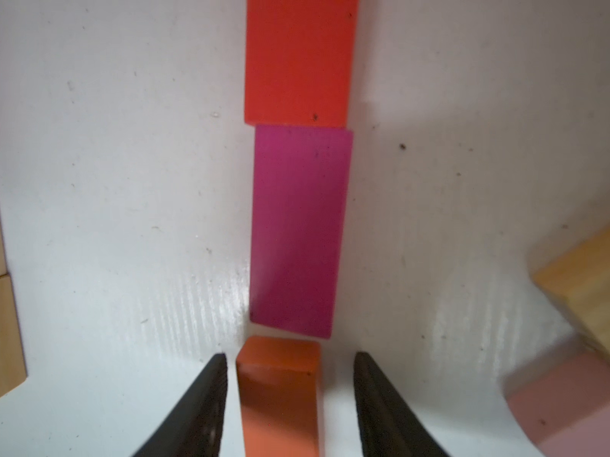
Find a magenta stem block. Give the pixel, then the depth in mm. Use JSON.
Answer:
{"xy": [297, 229], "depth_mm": 85}

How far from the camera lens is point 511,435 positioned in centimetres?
9.7

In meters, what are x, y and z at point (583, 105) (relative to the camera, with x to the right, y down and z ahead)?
(0.076, -0.032, 0.076)

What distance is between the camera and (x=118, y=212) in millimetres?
102

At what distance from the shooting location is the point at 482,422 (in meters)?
0.098

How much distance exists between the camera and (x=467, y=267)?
0.292ft

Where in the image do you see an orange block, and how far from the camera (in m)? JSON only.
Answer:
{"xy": [278, 396], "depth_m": 0.090}

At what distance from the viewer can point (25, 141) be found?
0.102 m

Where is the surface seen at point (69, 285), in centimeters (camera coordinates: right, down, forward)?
(-11.2, 2.5, 11.4)

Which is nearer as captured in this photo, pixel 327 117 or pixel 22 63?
pixel 327 117

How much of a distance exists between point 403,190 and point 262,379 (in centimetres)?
7.7

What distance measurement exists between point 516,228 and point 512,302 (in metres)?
0.023

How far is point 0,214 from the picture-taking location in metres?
0.112

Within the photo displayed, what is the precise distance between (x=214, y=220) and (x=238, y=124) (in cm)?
3.5

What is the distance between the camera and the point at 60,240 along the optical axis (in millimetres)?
109

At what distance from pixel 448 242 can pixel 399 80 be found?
51 millimetres

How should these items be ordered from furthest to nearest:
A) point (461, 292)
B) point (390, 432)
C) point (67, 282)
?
point (67, 282) → point (461, 292) → point (390, 432)

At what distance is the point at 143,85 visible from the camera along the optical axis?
0.297 ft
